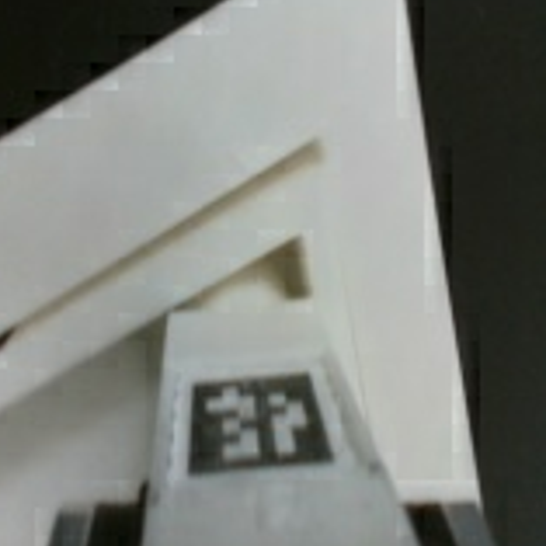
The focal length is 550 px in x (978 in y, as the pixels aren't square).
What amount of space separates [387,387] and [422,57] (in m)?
0.05

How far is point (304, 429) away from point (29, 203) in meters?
0.06

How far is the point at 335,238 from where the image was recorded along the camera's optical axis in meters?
0.12

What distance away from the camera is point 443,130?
0.470 ft

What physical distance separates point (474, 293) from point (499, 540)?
4.1 cm

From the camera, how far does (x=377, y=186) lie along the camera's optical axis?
114 mm

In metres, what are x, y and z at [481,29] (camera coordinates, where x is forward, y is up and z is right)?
(0.141, 0.034, 0.052)

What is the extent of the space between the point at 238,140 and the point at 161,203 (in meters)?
0.02

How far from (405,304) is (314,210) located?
0.073 feet

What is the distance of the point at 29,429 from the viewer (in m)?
0.14

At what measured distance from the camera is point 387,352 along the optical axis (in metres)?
0.12

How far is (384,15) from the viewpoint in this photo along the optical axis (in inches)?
4.33

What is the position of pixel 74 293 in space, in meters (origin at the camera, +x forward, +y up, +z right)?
(0.111, -0.002, -0.041)

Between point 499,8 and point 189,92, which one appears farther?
point 499,8

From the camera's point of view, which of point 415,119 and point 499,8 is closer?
point 415,119

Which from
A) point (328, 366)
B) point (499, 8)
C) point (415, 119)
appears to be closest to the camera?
point (328, 366)

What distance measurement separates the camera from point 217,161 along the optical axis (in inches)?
4.34

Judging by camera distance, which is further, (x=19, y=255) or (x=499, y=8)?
(x=499, y=8)

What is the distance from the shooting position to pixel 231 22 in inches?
4.22

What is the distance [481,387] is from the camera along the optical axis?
15.4 centimetres

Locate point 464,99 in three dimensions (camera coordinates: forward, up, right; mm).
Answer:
(143, 25, 48)

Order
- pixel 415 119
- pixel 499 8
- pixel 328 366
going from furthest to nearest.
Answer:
pixel 499 8
pixel 415 119
pixel 328 366
